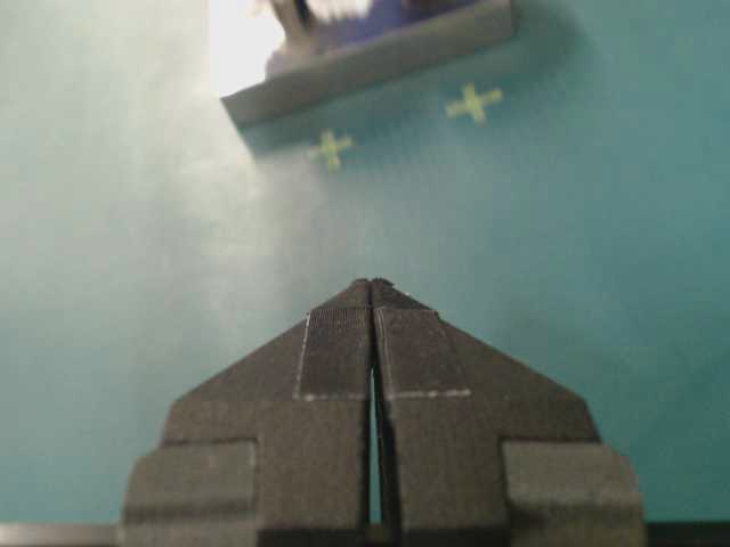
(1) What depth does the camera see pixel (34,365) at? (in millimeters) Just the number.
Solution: 328
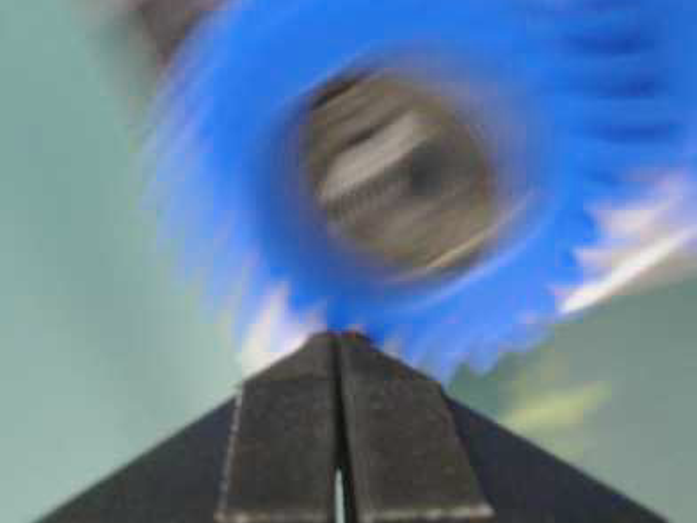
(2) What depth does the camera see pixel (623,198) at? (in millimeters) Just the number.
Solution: 162
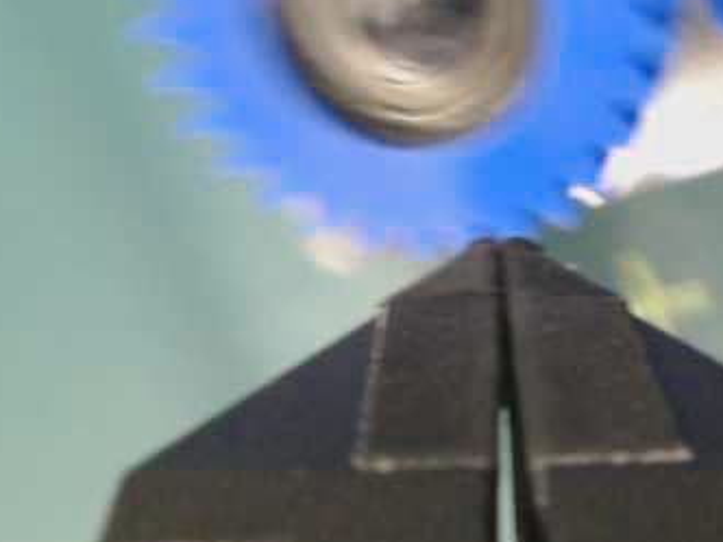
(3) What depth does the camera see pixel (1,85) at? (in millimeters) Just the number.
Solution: 266
